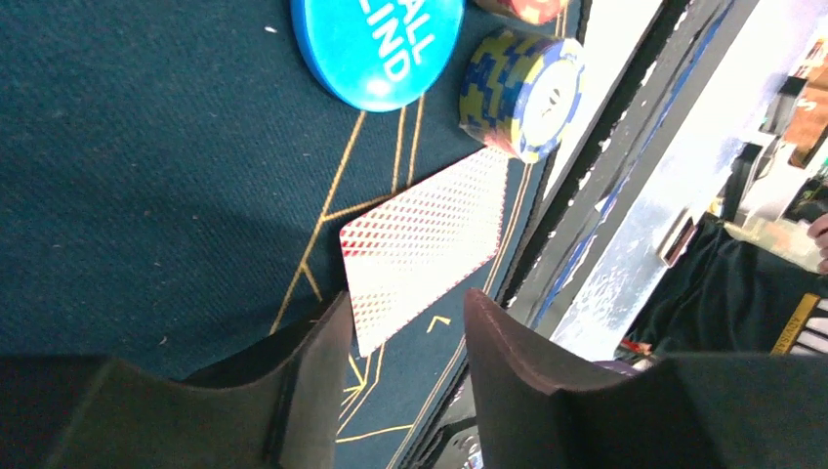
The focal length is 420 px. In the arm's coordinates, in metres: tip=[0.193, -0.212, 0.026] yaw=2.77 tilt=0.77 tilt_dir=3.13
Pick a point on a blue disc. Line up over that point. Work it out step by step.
Blue disc: at (375, 43)
Going straight down, the gripper lands at: (387, 274)
Offset right in the picture ≈ -0.006 m
Offset up in the picture ≈ 0.082 m
Picture right, in the arm's axes = (cos(yaw), sin(yaw)) = (cos(2.77), sin(2.77)) = (-0.932, 0.363)
Picture up, in the arm's axes = (-sin(yaw), cos(yaw)) = (-0.363, -0.932)
Move = offset right × picture right + offset up × picture up = -0.006 × (-0.932, 0.363) + 0.082 × (-0.363, -0.932) = (-0.024, -0.079) m
Target = tip + move = (0.193, -0.212) + (-0.024, -0.079) = (0.169, -0.291) m
Length of the move = √((-0.024)² + (-0.079)²) = 0.083 m
Lined up before the move (within 0.02 m)? 0.083 ≥ 0.02, so no
